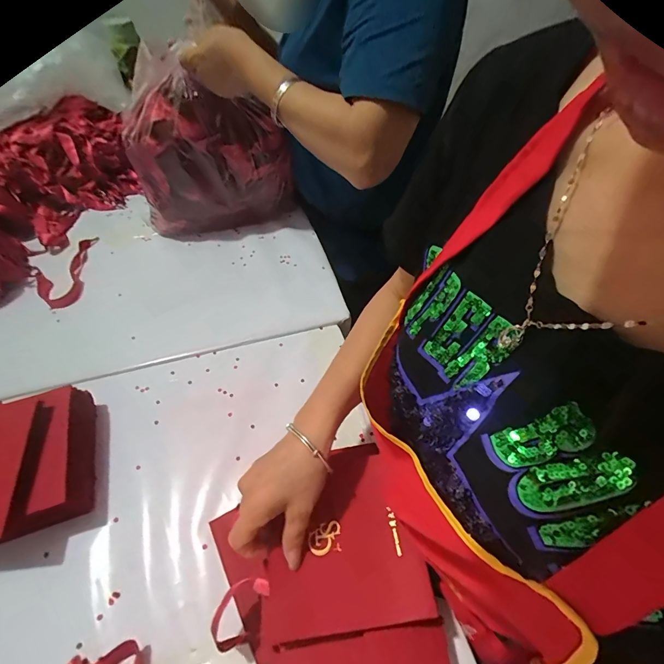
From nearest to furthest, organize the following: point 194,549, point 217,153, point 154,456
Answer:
point 194,549
point 154,456
point 217,153

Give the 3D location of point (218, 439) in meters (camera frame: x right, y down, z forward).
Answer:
(-0.143, 0.136, 0.469)

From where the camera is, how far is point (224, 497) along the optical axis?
42.3cm

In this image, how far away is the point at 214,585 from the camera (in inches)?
14.93

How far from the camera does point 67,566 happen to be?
1.267 ft

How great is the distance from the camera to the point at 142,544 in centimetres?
40.0

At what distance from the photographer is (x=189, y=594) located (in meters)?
0.373

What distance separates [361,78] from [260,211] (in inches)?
13.59

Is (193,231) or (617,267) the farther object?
(193,231)

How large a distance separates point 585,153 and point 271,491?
30.5cm

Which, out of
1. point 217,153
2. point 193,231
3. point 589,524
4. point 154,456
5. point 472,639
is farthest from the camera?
point 193,231

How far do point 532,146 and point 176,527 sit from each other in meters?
0.463

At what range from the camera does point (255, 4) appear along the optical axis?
675 millimetres

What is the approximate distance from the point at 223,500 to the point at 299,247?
0.452 meters

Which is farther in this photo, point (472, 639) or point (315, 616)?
point (472, 639)

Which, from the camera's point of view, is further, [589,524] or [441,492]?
[441,492]

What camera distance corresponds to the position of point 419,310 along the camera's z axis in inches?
9.24

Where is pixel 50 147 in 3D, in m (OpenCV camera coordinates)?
(-0.528, -0.347, 0.699)

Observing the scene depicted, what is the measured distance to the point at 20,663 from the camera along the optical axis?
34.0 centimetres

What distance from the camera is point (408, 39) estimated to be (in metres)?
0.395

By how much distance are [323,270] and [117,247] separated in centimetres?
38.4

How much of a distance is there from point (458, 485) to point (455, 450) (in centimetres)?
1.7

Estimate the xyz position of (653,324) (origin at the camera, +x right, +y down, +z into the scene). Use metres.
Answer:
(0.114, -0.003, 0.132)
